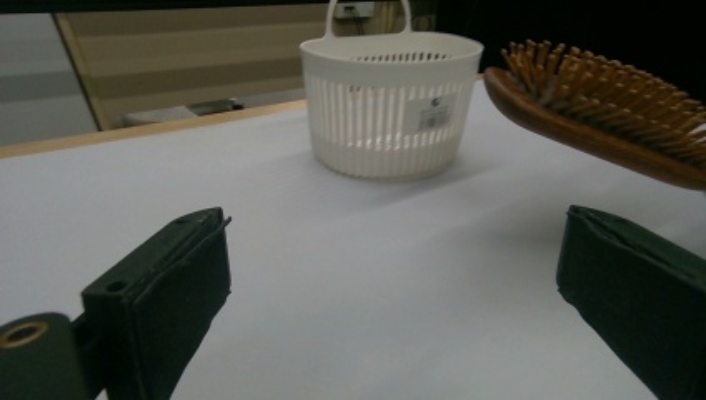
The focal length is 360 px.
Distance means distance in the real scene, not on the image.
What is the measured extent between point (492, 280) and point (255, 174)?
215mm

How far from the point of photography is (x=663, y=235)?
25.7cm

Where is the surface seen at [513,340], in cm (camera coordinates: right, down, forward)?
(8.2, 7.2, 18.4)

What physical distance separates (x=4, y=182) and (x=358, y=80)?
1.030 feet

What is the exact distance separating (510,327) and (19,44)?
4.697 ft

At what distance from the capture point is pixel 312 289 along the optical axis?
8.32 inches

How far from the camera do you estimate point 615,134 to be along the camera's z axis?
0.588 feet

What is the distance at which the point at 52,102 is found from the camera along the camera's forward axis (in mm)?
1130

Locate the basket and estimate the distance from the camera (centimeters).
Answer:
(388,104), 27.4 centimeters

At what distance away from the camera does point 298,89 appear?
156.5cm

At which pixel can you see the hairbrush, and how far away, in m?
[601, 117], 0.178 m

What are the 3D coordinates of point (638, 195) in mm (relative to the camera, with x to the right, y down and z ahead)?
(241, -4, 304)

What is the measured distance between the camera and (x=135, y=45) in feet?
3.893

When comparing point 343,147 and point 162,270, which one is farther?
point 343,147

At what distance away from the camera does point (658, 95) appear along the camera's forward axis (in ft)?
0.655

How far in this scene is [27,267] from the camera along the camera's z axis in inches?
8.75

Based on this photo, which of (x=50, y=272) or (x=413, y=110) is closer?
(x=50, y=272)

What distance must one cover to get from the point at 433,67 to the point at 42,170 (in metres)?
0.353

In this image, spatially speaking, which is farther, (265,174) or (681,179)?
(265,174)
